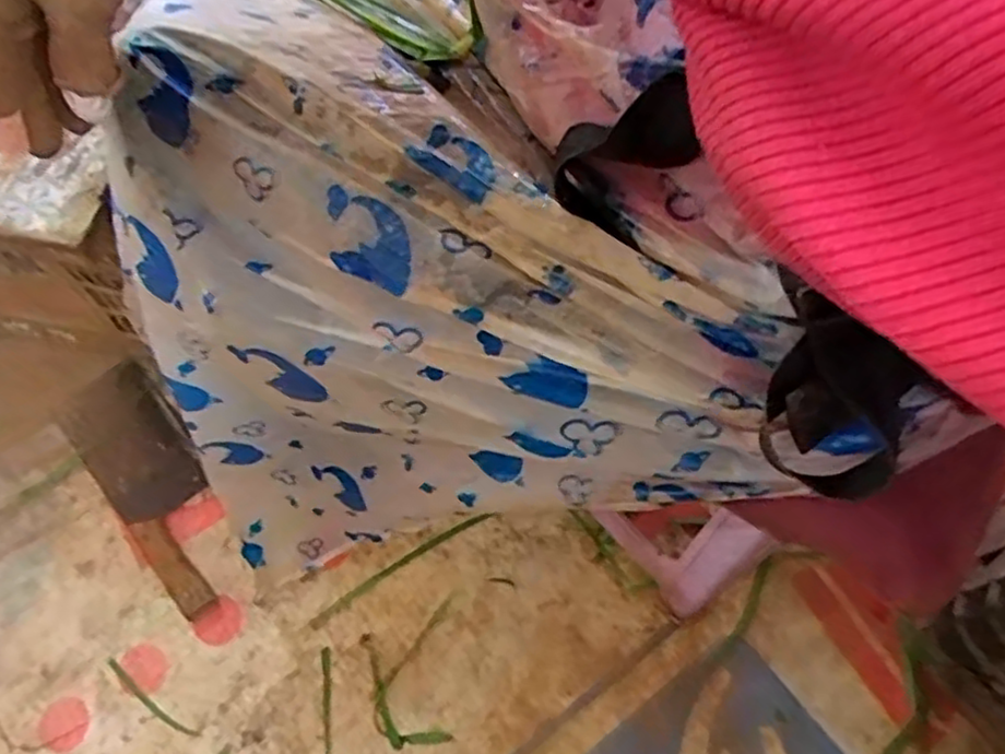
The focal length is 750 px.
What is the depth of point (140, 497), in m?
0.76
